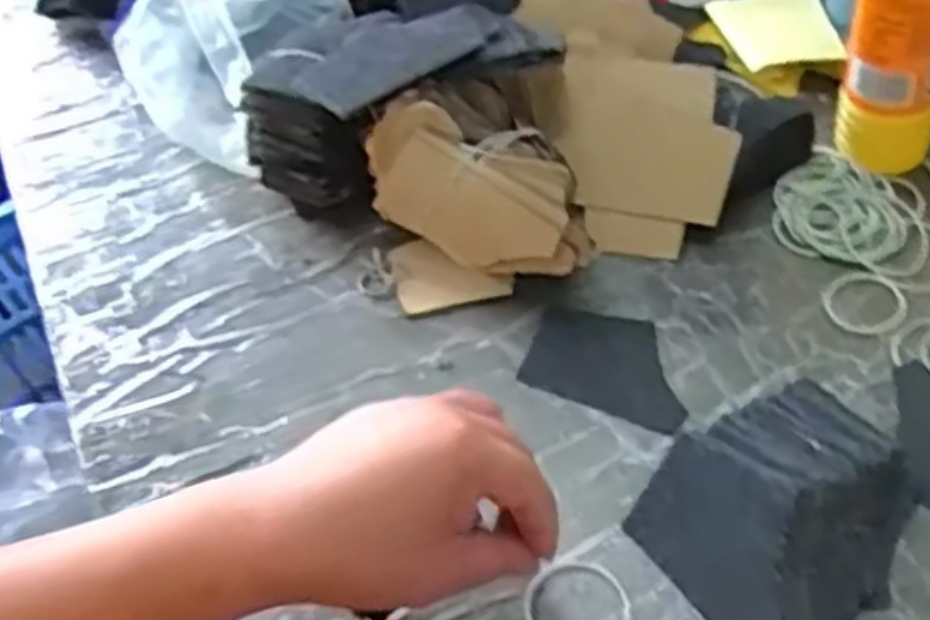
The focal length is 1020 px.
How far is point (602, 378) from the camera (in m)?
0.54
